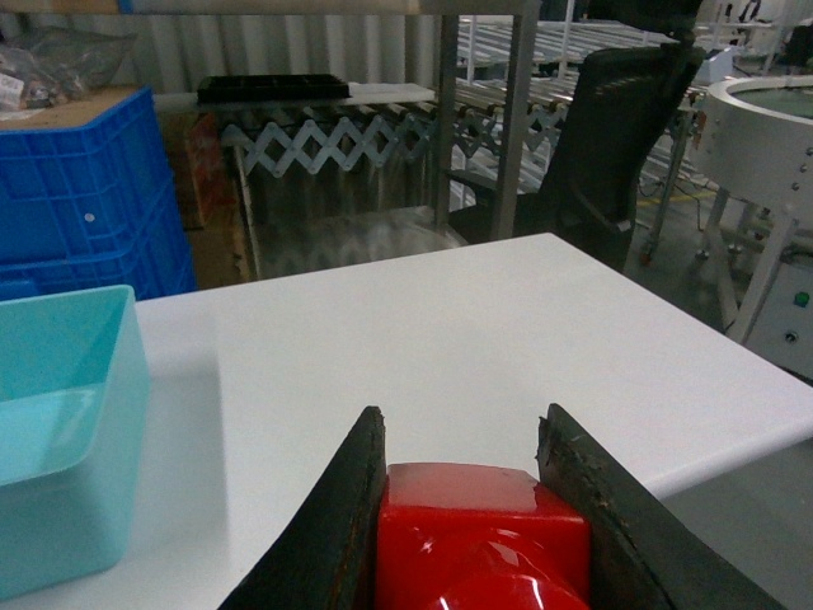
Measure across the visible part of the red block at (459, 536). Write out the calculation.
Actual size ≈ 3.2 cm
Edge pixels: (377, 536), (590, 536)
Apparent size = 590 - 377 = 213 px
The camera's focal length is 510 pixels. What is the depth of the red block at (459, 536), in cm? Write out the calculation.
Depth = focal length * actual size / apparent size = 510 * 3.2 / 213 = 7.7 cm
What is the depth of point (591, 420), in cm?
49.3
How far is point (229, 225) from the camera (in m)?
1.14
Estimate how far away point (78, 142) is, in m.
0.60
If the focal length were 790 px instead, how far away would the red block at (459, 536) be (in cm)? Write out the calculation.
Depth = focal length * actual size / apparent size = 790 * 3.2 / 213 = 11.9 cm
